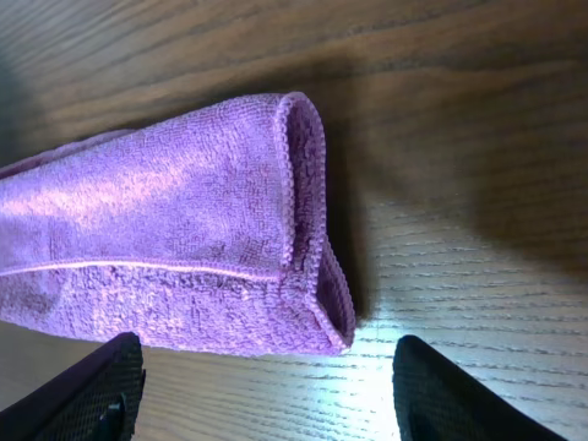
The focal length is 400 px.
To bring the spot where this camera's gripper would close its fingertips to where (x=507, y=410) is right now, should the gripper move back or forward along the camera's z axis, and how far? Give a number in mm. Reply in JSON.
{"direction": "back", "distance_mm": 31}

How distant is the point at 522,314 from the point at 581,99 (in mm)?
64

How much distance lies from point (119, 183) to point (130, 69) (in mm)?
69

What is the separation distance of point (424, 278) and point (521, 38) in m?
0.079

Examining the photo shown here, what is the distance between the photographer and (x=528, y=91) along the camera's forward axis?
122mm

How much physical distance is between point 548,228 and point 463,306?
0.115ft

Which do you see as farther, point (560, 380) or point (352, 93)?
point (352, 93)

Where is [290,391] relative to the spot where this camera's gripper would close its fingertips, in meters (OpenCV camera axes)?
(0.006, 0.039, 0.075)

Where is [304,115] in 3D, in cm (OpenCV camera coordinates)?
(0.3, -3.5, 13.2)

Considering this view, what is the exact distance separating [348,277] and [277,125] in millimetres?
63

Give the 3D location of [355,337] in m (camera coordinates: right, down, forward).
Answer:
(0.023, 0.045, 0.154)

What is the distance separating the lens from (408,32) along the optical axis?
13.6 centimetres

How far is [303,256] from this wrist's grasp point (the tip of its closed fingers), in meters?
0.048

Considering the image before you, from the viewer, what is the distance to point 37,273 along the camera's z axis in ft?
0.741

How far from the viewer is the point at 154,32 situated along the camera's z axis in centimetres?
19.2

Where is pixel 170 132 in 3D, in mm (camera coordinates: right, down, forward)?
(-50, -35, 156)

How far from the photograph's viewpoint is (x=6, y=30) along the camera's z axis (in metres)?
0.259

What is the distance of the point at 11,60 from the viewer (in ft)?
0.847

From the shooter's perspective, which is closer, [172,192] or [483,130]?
[483,130]

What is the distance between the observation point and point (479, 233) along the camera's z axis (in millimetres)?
131

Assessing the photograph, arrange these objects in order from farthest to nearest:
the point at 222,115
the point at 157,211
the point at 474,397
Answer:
1. the point at 157,211
2. the point at 222,115
3. the point at 474,397

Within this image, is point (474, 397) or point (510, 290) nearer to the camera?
point (474, 397)

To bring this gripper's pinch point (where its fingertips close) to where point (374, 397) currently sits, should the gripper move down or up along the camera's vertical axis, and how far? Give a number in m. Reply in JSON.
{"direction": "down", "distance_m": 0.033}

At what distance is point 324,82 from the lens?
0.498 feet

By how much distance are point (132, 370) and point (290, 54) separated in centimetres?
12.7

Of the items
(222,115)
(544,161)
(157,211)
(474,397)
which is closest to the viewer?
(474,397)

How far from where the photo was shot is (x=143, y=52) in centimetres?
19.6
